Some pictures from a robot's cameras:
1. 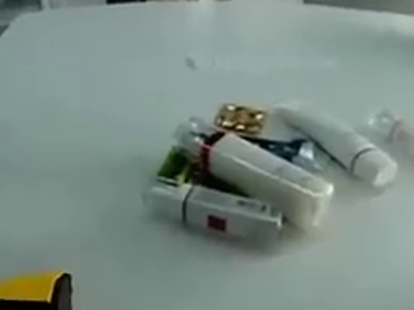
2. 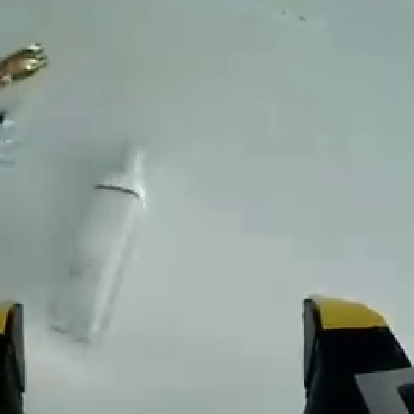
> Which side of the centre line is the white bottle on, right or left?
left
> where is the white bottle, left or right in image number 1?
right
